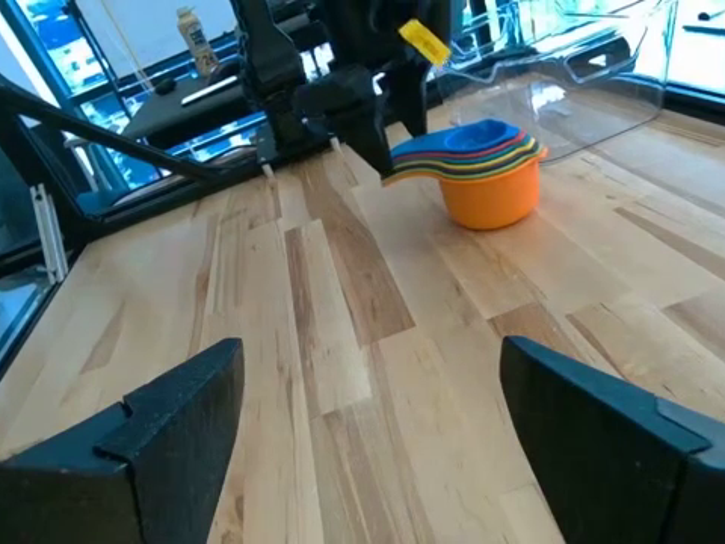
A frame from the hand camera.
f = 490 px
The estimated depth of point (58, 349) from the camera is 490 millimeters.
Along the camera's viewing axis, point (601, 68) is 471 millimeters out.
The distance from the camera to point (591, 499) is 78 millimeters.
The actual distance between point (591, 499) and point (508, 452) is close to 191 millimeters.
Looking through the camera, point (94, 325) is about 508 millimeters away.
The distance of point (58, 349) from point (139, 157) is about 324 millimeters.
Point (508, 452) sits 255 millimeters from the camera.
